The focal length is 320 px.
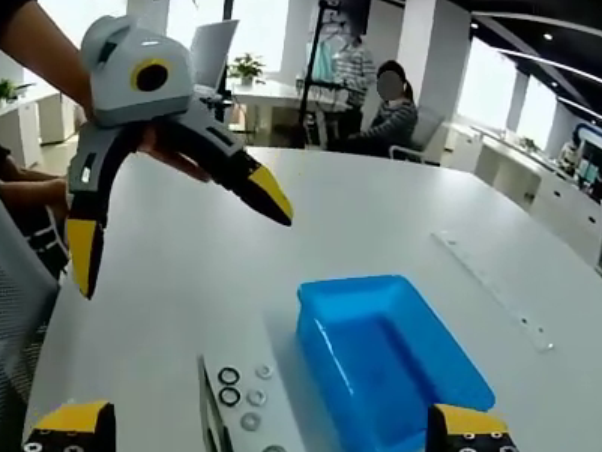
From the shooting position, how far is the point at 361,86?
2303mm

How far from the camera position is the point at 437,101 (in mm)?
3918

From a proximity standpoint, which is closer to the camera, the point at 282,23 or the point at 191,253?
the point at 191,253

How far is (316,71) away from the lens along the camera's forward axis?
1872mm

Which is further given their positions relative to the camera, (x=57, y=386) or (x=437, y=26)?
(x=437, y=26)

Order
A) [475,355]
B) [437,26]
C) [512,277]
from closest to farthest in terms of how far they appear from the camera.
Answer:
[475,355]
[512,277]
[437,26]

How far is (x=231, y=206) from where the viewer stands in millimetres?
501

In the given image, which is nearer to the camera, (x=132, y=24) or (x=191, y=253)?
(x=132, y=24)

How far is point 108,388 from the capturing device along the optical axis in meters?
0.194

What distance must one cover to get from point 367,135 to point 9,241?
2.215m

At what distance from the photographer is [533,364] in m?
0.293

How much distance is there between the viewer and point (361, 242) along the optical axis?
1.536 feet

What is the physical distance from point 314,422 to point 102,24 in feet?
1.103

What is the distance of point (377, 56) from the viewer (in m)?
4.167

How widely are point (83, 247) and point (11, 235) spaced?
0.174m

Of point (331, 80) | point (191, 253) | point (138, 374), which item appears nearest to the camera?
point (138, 374)

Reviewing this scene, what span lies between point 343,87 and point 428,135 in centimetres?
75.6

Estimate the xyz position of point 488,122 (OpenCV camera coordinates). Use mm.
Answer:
(3325, -1919, 4713)

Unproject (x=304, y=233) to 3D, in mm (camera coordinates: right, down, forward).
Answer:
(4, 11, 464)

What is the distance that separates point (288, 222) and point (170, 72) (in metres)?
0.142

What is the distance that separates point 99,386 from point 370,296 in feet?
0.872

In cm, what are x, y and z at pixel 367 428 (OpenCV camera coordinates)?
(4.5, 12.6, 16.8)

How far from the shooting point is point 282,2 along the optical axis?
357.9 cm
